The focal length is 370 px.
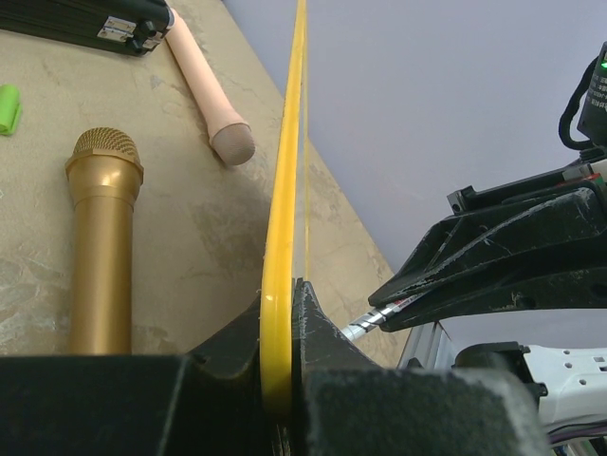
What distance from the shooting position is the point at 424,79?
64.0 cm

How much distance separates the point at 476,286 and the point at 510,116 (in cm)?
51.0

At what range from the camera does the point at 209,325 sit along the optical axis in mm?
298

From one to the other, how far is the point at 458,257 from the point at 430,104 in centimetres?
51.4

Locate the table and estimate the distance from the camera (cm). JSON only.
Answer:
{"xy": [200, 218], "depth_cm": 35.4}

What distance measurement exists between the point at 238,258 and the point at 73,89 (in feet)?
0.675

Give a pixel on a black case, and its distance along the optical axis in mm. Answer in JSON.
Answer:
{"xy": [86, 19], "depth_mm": 322}

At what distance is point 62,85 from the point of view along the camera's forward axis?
0.305 m

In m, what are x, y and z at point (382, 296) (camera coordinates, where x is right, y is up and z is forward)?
(0.043, -0.039, 0.218)

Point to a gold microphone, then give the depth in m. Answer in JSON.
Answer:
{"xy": [100, 247], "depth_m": 0.226}

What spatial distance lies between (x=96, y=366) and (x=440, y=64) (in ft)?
2.302

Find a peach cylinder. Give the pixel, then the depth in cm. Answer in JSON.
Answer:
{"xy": [210, 85], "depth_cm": 43.4}

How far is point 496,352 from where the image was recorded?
1.314 ft

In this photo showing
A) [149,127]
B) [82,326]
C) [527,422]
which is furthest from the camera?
[149,127]

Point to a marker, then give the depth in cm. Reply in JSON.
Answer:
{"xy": [372, 322], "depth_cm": 21.3}

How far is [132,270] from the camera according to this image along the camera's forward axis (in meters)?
0.270

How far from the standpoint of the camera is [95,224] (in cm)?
23.1

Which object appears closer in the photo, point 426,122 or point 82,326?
point 82,326

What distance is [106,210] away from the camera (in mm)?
239

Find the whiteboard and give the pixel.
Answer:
(286, 171)

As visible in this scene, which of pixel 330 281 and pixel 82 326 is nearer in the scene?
pixel 82 326

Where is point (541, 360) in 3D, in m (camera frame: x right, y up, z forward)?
(0.242, -0.135, 0.382)

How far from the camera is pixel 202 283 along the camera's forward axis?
31.6cm
